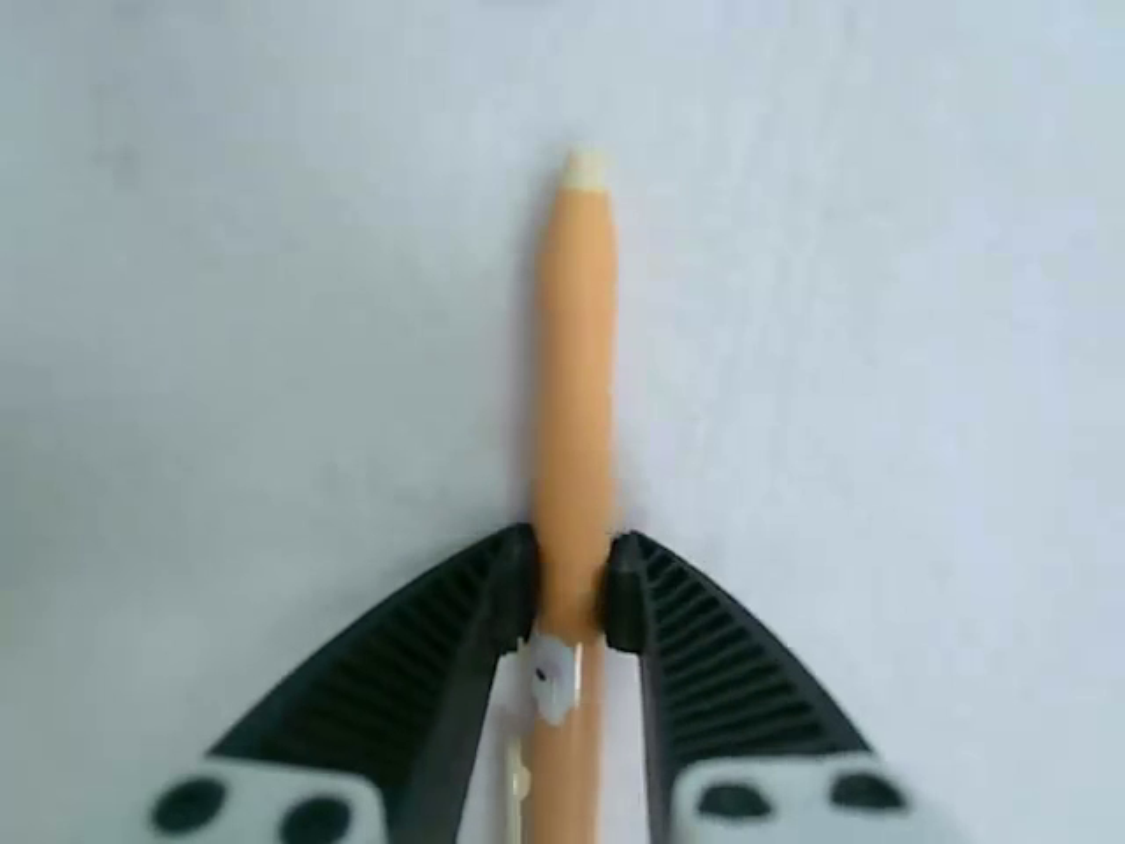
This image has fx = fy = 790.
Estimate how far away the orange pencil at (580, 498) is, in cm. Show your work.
True size ≈ 1.2 cm
Opposite edges: (533, 498), (612, 499)
Apparent size = √((612 − 533)² + (499 − 498)²) = 79 px
Distance from the camera = focal length × true size ÷ apparent size = 790 × 1.2 ÷ 79 = 12.0 cm
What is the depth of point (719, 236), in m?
0.116
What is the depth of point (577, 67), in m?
0.110
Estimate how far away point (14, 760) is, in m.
0.130
